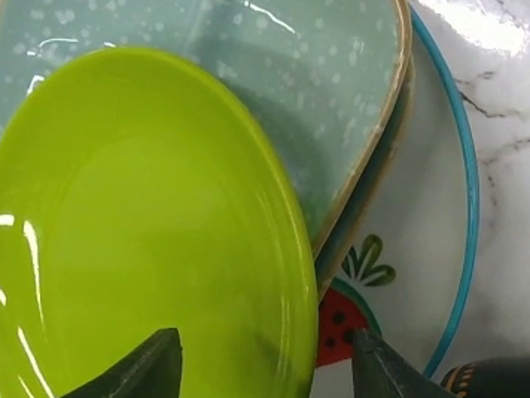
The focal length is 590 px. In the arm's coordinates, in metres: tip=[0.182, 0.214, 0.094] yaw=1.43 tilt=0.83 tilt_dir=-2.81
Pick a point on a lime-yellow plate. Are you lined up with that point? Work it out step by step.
Lime-yellow plate: at (140, 210)
Going straight down, the gripper lands at: (270, 339)
Gap right in the picture ≈ -0.054 m
Gap up in the picture ≈ 0.032 m
Picture right, in the arm's axes = (cos(yaw), sin(yaw)) = (cos(1.43), sin(1.43)) = (0.140, 0.990)
Picture up, in the arm's axes = (-sin(yaw), cos(yaw)) = (-0.990, 0.140)
Move = gap right × picture right + gap up × picture up = -0.054 × (0.140, 0.990) + 0.032 × (-0.990, 0.140) = (-0.039, -0.049) m
Target = tip + move = (0.182, 0.214) + (-0.039, -0.049) = (0.143, 0.165) m
Distance to move = √((-0.039)² + (-0.049)²) = 0.063 m
Lined up (within 0.02 m)? 0.063 ≥ 0.02, so no
